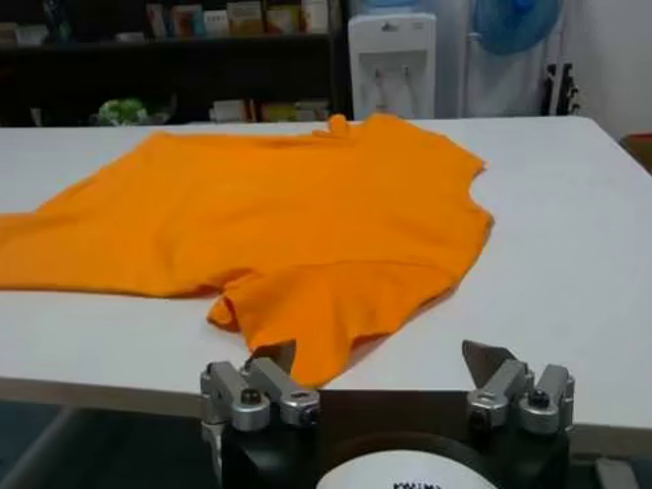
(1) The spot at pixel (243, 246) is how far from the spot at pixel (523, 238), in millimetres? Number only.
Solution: 272
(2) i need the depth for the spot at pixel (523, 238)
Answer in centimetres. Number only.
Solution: 40.2
